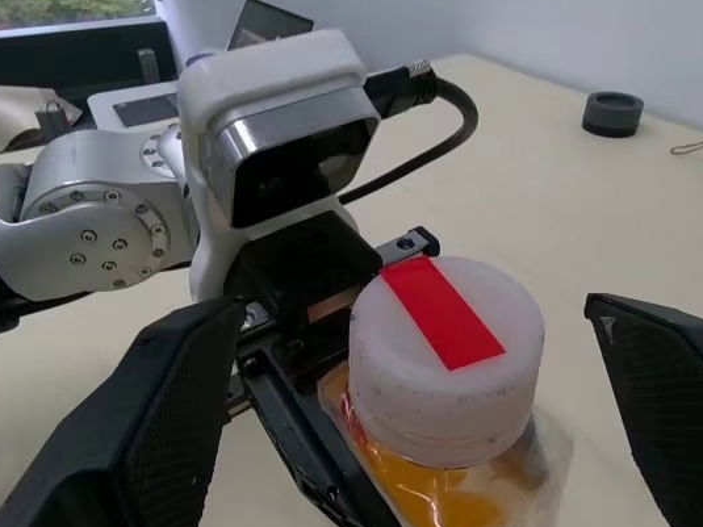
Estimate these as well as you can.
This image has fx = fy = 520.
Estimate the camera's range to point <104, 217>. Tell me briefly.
The distance between the lens and point <104, 217> is 192 millimeters.
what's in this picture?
A robot arm with a black gripper over a light table, next to a white cylindrical object marked with a red strip.
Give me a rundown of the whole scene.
A silver and white robot arm with a camera-like module and a black gripper reaches over a pale tabletop. A white round-topped item with a red strip sits near the gripper, with a clear and orange package beneath it. A dark ring-shaped roll lies further back near a plain wall, and a window shows some greenery at the upper left.
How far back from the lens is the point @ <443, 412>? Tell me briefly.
The depth of the point @ <443, 412> is 92 millimeters.
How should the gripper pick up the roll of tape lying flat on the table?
Close the fingers gently around its outer sides from above, keeping clear of the wall behind it.
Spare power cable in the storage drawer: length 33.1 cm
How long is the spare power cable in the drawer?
The spare power cable is 33.1 cm long.
